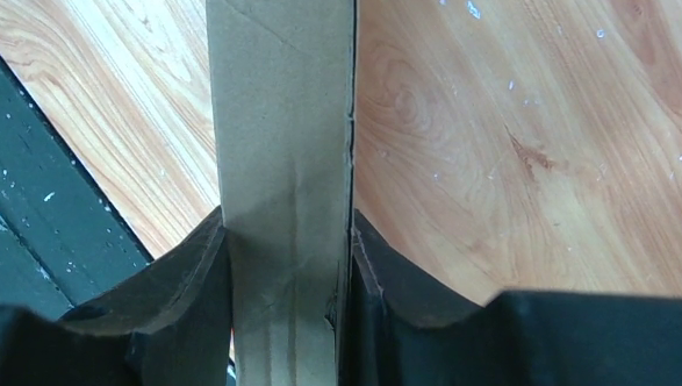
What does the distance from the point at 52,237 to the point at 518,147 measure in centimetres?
26.0

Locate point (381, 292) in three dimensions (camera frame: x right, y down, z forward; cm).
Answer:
(0.6, 1.6, 8.5)

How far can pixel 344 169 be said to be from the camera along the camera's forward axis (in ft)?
0.361

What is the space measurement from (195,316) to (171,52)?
0.596ft

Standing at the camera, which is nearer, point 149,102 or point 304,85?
point 304,85

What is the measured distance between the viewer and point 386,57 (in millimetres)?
229

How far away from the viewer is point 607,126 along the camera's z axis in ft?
0.772

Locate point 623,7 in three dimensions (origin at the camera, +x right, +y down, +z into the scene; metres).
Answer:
(0.117, -0.078, 0.215)

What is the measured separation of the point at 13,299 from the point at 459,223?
0.270m

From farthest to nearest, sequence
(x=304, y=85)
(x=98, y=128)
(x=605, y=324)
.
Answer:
(x=98, y=128)
(x=304, y=85)
(x=605, y=324)

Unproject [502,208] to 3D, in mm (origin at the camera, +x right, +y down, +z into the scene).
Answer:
(78, 7, 255)

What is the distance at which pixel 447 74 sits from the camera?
231 mm

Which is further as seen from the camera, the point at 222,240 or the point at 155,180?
the point at 155,180

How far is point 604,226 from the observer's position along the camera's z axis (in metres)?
0.254

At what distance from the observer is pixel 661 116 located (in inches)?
9.14

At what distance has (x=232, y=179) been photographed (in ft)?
0.365

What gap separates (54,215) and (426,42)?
0.225 m

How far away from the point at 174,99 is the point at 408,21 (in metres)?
0.120

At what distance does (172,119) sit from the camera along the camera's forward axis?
248 mm

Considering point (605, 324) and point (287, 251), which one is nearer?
point (605, 324)

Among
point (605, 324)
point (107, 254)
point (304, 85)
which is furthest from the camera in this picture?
point (107, 254)

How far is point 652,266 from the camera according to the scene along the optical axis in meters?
0.261
